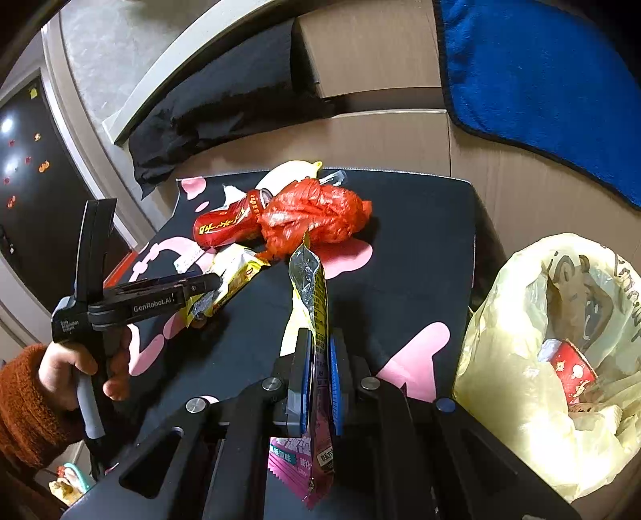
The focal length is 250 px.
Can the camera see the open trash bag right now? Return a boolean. true
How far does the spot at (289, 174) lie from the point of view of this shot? about 34.8 cm
